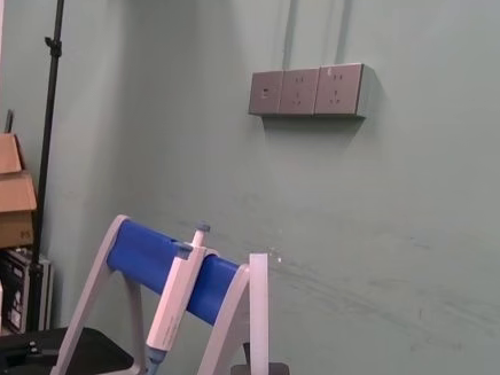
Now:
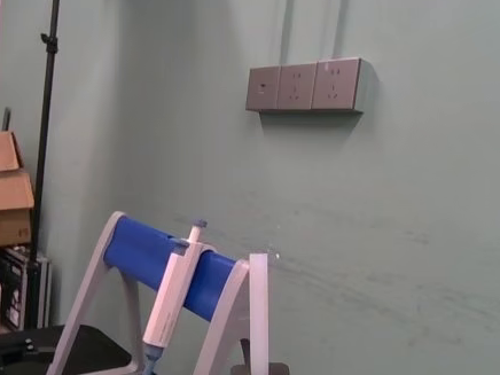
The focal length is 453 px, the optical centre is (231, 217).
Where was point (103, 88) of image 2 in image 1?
[106, 92]
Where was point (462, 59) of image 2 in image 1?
[464, 65]
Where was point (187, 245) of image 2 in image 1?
[190, 250]
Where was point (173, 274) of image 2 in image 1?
[177, 278]
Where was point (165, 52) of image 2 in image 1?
[168, 56]
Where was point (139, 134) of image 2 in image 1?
[141, 137]
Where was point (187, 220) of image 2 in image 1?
[190, 224]
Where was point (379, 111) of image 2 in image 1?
[381, 117]
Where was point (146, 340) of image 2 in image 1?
[149, 343]
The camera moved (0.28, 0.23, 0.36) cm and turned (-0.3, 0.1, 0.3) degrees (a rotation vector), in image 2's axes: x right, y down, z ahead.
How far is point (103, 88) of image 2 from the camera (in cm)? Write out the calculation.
Same point in image 1: (106, 92)
Lens distortion: small
Without the rotation = (106, 92) rotated by (0.3, -0.1, -0.3) degrees = (104, 90)
Disparity in y = 90 - 88 = 2 px, too small to triangulate
Depth by eye: about 144.3 cm
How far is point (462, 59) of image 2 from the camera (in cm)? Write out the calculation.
Same point in image 1: (464, 65)
Lens distortion: small
Without the rotation = (464, 65) rotated by (0.3, -0.1, -0.3) degrees = (463, 61)
Disparity in y = 61 - 59 = 2 px, too small to triangulate
Depth by eye: about 65.9 cm
